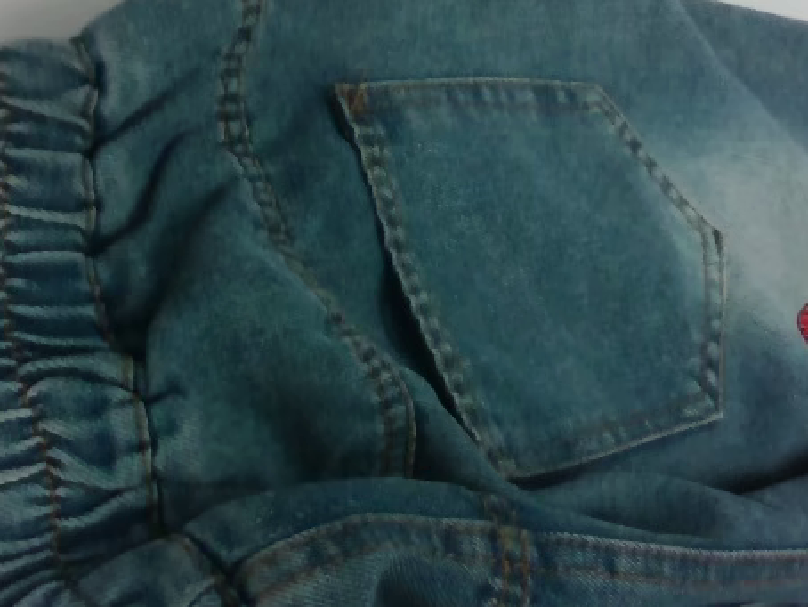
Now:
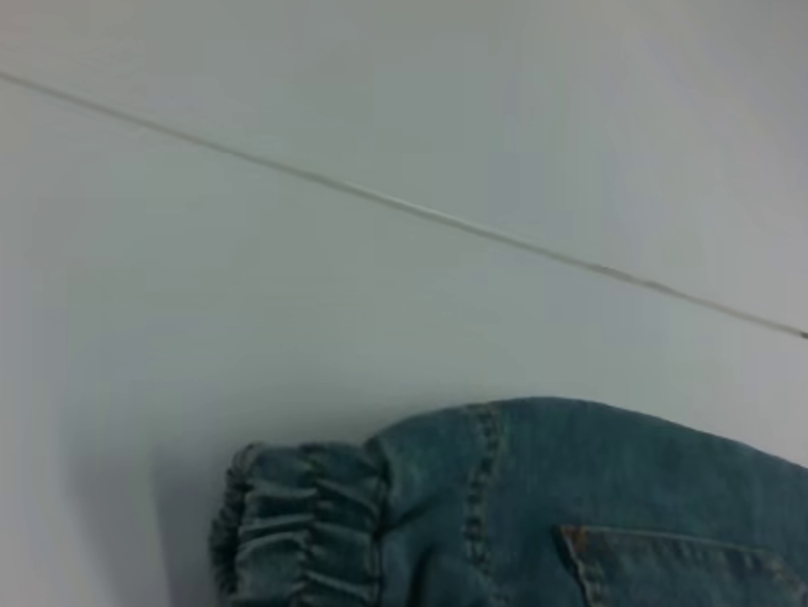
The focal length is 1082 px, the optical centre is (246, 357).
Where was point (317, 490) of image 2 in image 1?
[6, 111]
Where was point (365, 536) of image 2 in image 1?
[74, 157]
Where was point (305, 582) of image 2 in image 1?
[6, 219]
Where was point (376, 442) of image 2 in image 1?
[89, 37]
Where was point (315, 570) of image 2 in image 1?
[17, 204]
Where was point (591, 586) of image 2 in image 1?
[368, 150]
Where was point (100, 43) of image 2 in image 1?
out of view
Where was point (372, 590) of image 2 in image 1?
[89, 215]
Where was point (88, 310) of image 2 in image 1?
out of view
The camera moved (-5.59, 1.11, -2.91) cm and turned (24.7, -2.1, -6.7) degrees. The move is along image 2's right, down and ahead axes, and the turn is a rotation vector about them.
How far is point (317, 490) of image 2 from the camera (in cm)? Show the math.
In image 1: (6, 111)
Lens distortion: small
Corrected for the turn = (6, 111) rotated by (-24.7, 2.1, 6.7) degrees = (52, 560)
Shift in x = 52 − 317 = -265 px
Pixels from centre = 52 − 246 = -194 px
Depth = (focal length × move right − pixels from centre × move ahead) / shift = (1082 × (-5.59) − (-194) × (-2.91)) / (-265) = (-6048.38 − 564.54) / (-265) = -6612.92 / (-265) = 25.0 cm
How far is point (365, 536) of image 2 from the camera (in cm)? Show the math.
In image 1: (74, 157)
Lens distortion: small
Corrected for the turn = (74, 157) rotated by (-24.7, 2.1, 6.7) degrees = (110, 613)
Shift in x = 110 − 365 = -255 px
Pixels from centre = 110 − 246 = -136 px
Depth = (focal length × move right − pixels from centre × move ahead) / shift = (1082 × (-5.59) − (-136) × (-2.91)) / (-255) = (-6048.38 − 395.76) / (-255) = -6444.14 / (-255) = 25.3 cm
